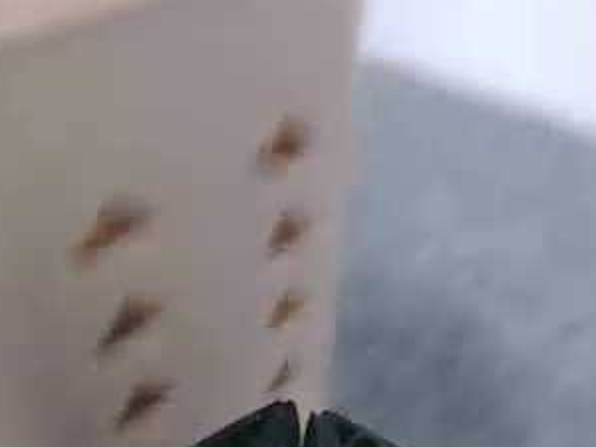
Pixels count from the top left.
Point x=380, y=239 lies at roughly 0.330 meters from the camera.
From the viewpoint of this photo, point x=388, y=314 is 0.302 meters away.
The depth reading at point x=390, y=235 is 0.332 meters.
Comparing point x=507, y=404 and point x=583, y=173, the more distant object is point x=583, y=173.
